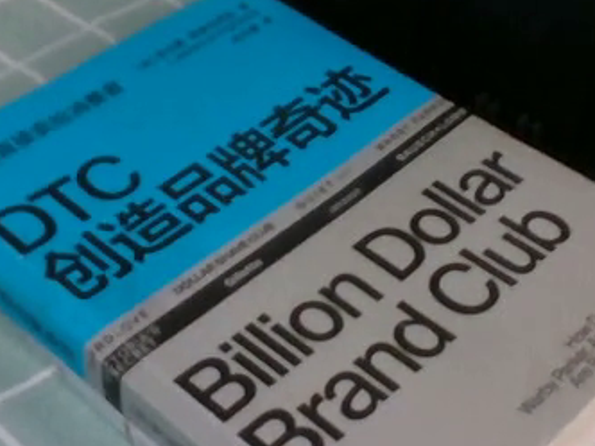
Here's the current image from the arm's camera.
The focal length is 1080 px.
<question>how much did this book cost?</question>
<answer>can't tell from the photo</answer>
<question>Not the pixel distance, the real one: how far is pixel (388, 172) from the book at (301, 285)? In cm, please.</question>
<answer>Around 6.1 cm.</answer>
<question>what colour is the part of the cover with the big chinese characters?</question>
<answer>that part of the cover is bright blue.</answer>
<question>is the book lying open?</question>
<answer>no, it's closed</answer>
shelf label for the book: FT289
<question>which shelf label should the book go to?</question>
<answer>FT289</answer>
